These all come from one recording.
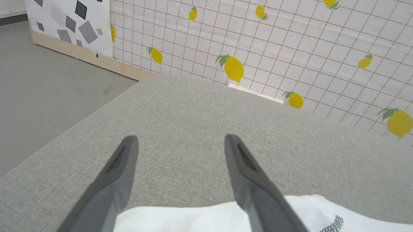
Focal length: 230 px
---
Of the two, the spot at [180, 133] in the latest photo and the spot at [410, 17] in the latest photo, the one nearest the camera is the spot at [180, 133] in the latest photo.
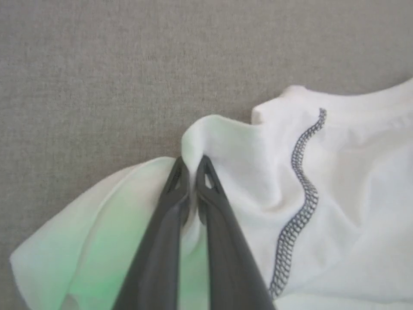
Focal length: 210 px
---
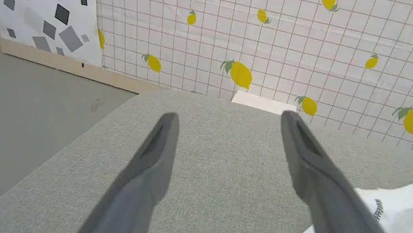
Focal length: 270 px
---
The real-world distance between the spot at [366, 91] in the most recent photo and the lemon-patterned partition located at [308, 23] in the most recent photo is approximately 29.1 centimetres.
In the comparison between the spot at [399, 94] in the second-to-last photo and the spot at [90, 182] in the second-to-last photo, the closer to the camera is the spot at [90, 182] in the second-to-last photo.
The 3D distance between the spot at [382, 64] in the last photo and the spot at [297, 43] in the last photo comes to 26.3 centimetres.
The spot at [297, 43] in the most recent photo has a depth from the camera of 83.4 centimetres.
